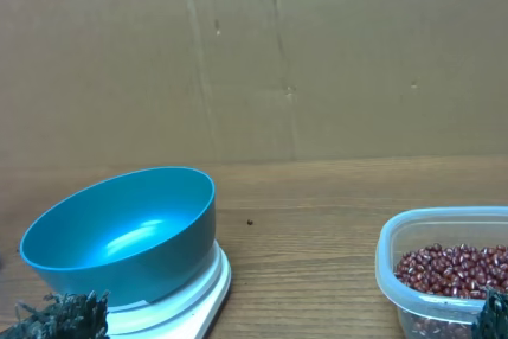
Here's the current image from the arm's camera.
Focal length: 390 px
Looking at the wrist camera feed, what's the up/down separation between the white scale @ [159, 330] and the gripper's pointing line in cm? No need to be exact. down 18 cm
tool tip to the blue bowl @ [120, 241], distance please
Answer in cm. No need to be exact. 36 cm
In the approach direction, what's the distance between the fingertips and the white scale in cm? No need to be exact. 16 cm
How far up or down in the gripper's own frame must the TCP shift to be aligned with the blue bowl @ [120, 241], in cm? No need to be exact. down 16 cm
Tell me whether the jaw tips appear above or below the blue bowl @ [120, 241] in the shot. below
